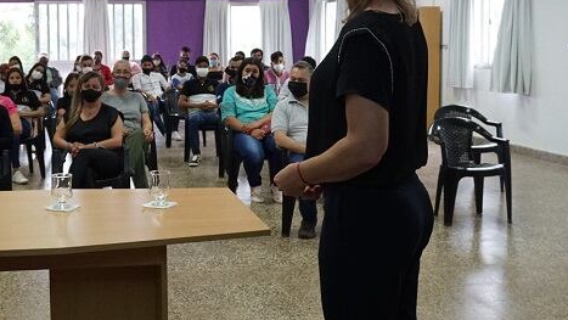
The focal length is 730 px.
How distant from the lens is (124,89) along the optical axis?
250 inches

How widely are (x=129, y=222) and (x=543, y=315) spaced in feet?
7.67

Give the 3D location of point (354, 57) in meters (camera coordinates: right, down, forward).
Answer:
(0.15, -0.23, 1.65)

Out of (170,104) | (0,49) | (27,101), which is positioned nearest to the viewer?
(27,101)

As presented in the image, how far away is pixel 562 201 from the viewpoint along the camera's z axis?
6.55m

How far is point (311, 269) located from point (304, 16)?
37.0 feet

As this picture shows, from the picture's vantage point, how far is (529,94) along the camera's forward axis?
29.4 feet

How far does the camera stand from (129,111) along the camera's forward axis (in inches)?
243

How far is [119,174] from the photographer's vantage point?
5.49 metres

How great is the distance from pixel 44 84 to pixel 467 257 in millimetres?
6427

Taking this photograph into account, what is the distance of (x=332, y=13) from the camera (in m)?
13.7

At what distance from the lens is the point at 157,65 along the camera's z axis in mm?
11630

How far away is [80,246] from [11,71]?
599cm

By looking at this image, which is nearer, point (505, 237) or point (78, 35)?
point (505, 237)

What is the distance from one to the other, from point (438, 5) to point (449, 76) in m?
1.13

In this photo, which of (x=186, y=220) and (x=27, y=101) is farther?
(x=27, y=101)

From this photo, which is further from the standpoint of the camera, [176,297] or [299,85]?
[299,85]

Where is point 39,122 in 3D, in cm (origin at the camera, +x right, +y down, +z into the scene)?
(-264, -40, 768)

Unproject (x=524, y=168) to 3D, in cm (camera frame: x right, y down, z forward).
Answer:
(251, 7, 819)

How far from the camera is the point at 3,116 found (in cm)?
544

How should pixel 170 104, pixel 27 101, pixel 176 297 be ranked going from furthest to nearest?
pixel 170 104
pixel 27 101
pixel 176 297

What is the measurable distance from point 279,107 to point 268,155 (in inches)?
36.1

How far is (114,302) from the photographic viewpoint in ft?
8.15
